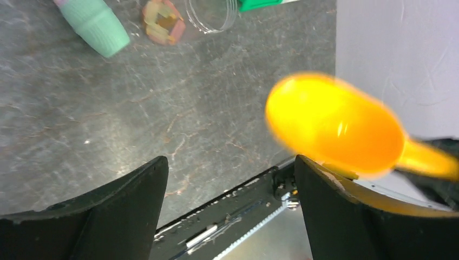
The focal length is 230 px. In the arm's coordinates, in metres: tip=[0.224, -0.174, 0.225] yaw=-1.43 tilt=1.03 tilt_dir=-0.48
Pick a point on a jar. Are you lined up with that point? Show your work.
Jar: pixel (177, 20)
Going straight down, the gripper lands at: (116, 132)
Gap right in the picture ≈ 0.083 m
Gap up in the picture ≈ 0.154 m
Picture right, in the arm's axes = (cos(yaw), sin(yaw)) = (cos(-1.43), sin(-1.43)) = (0.140, -0.990)
Picture up, in the arm's axes = (-sin(yaw), cos(yaw)) = (0.990, 0.140)
Move = gap right * picture right + gap up * picture up = 0.083 * (0.140, -0.990) + 0.154 * (0.990, 0.140) = (0.164, -0.061) m
Goal = tip + move = (0.224, -0.174) + (0.164, -0.061) = (0.388, -0.235) m
Distance to move = sqrt(0.164^2 + (-0.061)^2) = 0.175 m
Lined up (within 0.02 m)? 0.175 >= 0.02, so no
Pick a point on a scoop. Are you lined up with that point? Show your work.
Scoop: pixel (332, 124)
Going straight down, the gripper lands at: (116, 132)
Gap right in the picture ≈ 0.076 m
Gap up in the picture ≈ 0.021 m
Picture right, in the arm's axes = (cos(yaw), sin(yaw)) = (cos(-1.43), sin(-1.43)) = (0.140, -0.990)
Picture up, in the arm's axes = (-sin(yaw), cos(yaw)) = (0.990, 0.140)
Move = gap right * picture right + gap up * picture up = 0.076 * (0.140, -0.990) + 0.021 * (0.990, 0.140) = (0.031, -0.072) m
Goal = tip + move = (0.224, -0.174) + (0.031, -0.072) = (0.255, -0.246) m
Distance to move = sqrt(0.031^2 + (-0.072)^2) = 0.078 m
Lined up (within 0.02 m)? 0.078 >= 0.02, so no
